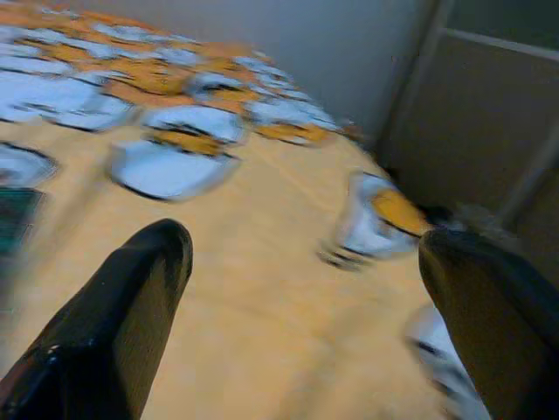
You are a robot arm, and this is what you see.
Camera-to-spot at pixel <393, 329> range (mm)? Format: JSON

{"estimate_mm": 261}

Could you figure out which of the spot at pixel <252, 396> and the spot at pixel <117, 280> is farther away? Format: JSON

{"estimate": "spot at pixel <252, 396>"}

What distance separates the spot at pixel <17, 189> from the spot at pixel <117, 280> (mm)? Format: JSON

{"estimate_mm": 294}

